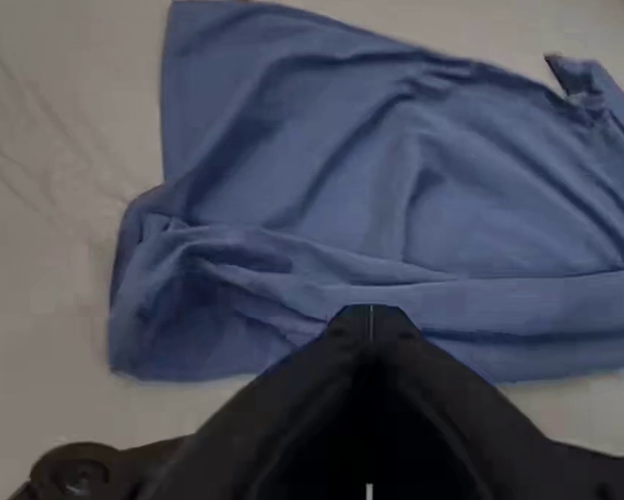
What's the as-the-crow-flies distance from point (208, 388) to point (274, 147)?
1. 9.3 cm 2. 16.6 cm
2
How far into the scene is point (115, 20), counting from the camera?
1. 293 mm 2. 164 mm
1
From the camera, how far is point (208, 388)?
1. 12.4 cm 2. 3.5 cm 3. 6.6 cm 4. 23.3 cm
4
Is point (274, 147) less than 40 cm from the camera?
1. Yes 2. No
1
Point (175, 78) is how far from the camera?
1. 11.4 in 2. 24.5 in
1
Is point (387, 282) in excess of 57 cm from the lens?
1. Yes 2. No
2
